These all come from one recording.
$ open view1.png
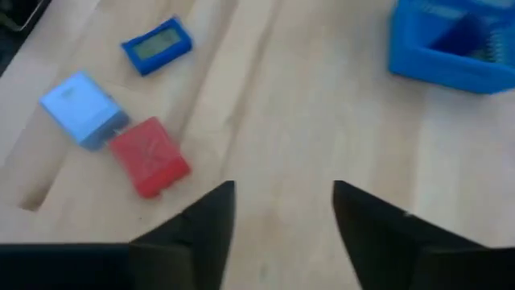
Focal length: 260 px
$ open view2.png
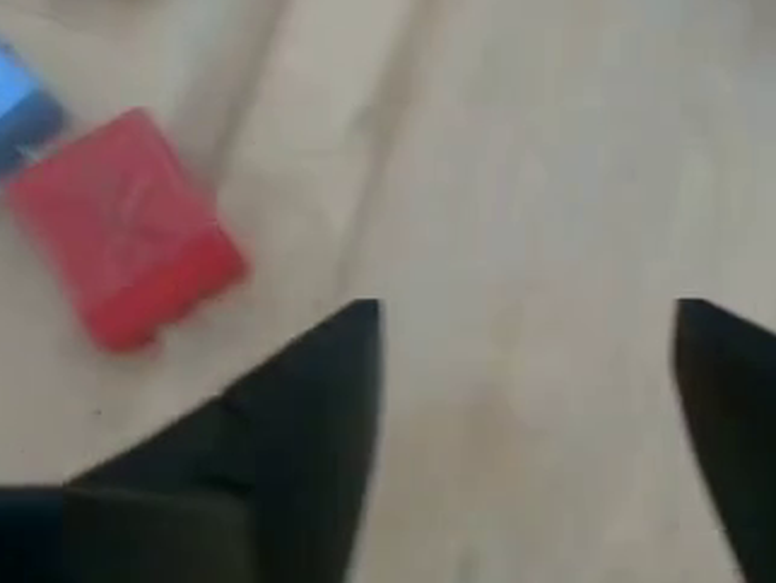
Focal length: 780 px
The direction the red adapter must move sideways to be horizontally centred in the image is right.
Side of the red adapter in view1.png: left.
